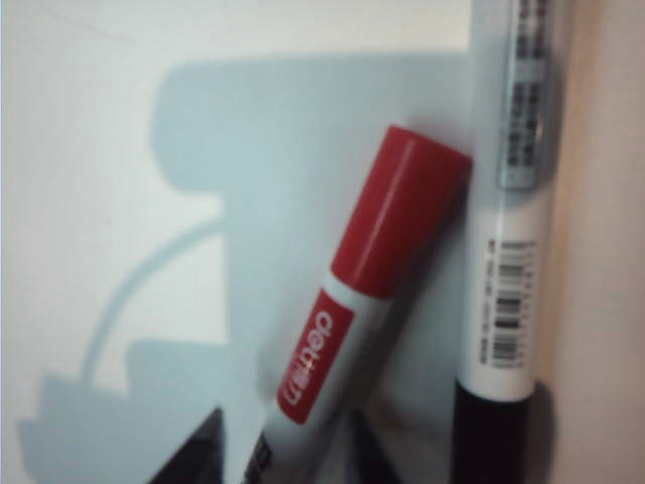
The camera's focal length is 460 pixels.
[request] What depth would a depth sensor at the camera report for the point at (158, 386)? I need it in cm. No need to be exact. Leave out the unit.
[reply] 12
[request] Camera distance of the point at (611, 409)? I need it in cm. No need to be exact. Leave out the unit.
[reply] 9
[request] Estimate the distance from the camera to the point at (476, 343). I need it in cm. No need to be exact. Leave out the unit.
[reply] 9
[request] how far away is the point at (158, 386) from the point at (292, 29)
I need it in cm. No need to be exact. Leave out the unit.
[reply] 9
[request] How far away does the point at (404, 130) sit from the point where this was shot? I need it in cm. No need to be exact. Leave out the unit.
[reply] 8
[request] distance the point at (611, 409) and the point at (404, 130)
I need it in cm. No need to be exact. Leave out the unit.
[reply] 7
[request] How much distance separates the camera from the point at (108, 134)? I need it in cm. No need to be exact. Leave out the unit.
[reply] 11
